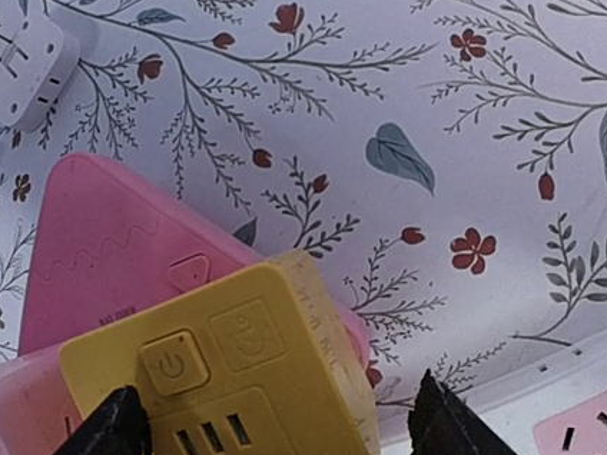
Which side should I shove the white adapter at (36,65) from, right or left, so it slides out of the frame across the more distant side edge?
left

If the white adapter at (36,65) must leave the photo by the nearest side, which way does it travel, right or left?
left

